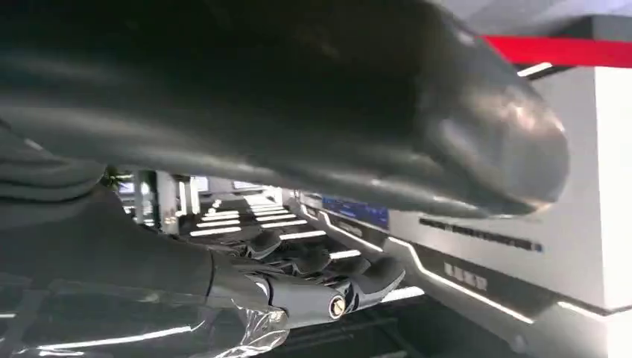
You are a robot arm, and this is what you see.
the spot at 554,276 depth estimate:
8.6 ft
the spot at 606,101 observed depth:
7.5 ft
true distance the spot at 554,276 to the spot at 501,244:
1.7 ft
camera depth of the spot at 524,232:
9.3 ft
the spot at 501,244 depth (from camera):
10.1 ft
the spot at 550,92 to the spot at 606,101 straight line:
1.2 ft
the spot at 616,112 → the spot at 524,232 length:
3.7 ft
